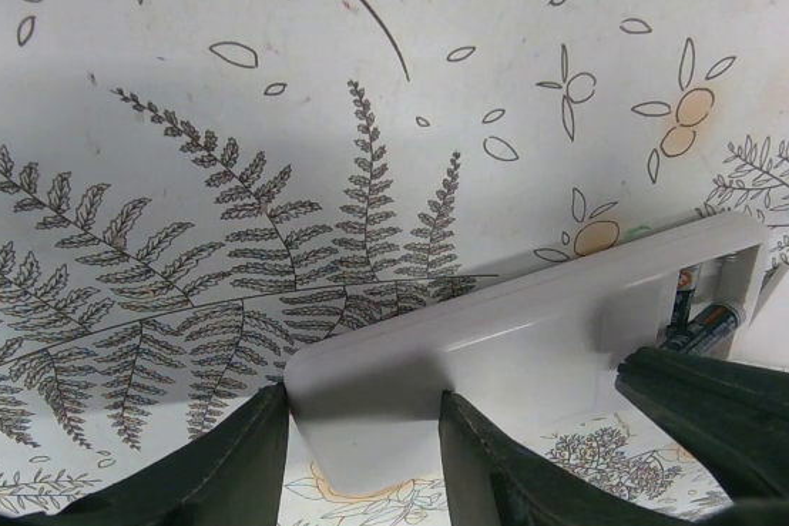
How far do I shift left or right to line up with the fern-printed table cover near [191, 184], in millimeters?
35 mm to the left.
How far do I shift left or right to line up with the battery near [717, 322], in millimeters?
98 mm to the right.
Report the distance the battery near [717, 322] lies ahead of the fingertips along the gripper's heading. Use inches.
0.8 in.
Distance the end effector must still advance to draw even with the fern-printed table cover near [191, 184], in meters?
0.015 m.
